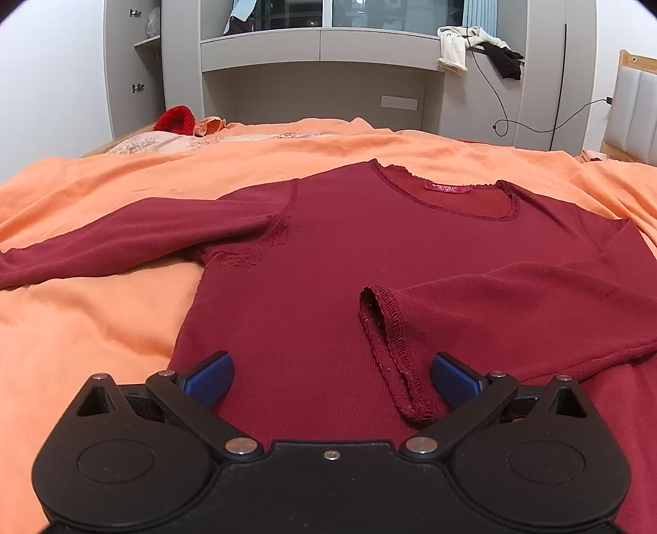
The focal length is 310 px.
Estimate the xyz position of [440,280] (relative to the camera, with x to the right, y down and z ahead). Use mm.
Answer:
(71, -3, 197)

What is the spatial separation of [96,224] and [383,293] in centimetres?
31.4

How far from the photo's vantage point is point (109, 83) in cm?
118.4

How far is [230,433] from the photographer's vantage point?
66 mm

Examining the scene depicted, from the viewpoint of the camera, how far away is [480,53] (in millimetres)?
1193

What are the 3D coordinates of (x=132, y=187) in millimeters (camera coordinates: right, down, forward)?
(-285, -137, 346)

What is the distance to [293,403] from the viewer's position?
12.9cm

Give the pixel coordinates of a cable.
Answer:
(504,113)

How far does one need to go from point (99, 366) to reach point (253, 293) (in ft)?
0.354

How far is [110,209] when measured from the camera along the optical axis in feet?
1.000

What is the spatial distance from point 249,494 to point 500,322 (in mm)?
180

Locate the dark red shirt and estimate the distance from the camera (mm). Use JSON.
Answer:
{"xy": [328, 255], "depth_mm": 228}

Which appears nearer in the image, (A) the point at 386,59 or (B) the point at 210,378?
(B) the point at 210,378

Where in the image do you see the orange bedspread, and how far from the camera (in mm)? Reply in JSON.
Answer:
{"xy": [82, 328], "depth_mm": 150}

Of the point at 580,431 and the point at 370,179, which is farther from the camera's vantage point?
the point at 370,179

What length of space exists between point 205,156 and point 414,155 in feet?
1.093

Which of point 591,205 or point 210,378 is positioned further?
point 591,205

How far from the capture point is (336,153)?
1.474 ft

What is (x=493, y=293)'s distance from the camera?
0.627ft

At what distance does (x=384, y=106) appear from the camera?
1934 millimetres
